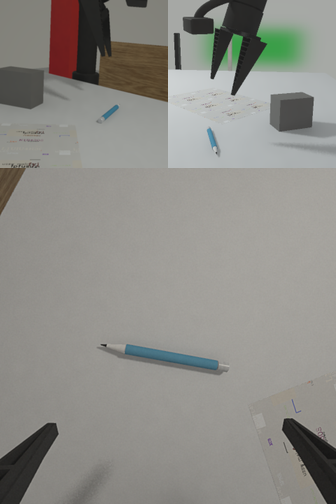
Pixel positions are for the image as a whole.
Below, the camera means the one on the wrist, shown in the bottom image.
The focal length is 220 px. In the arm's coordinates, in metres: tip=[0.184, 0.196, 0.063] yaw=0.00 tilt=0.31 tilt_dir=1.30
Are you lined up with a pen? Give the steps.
Pen: pixel (170, 357)
Spot straight below the gripper: (159, 374)
Gap right in the picture: about 0.011 m
Gap up in the picture: about 0.017 m
Picture right, in the arm's axes = (cos(yaw), sin(yaw)) = (cos(0.00), sin(0.00)) = (1.000, 0.000)
Picture up, in the arm's axes = (-sin(yaw), cos(yaw)) = (0.000, 1.000)
Move = gap right * picture right + gap up * picture up = 0.011 * (1.000, 0.000) + 0.017 * (0.000, 1.000) = (0.011, 0.017) m
Goal = tip + move = (0.184, 0.196) + (0.011, 0.017) = (0.195, 0.213) m
Distance to move = sqrt(0.011^2 + 0.017^2) = 0.02025 m
Lined up (within 0.02 m)? 0.02025 >= 0.02, so no
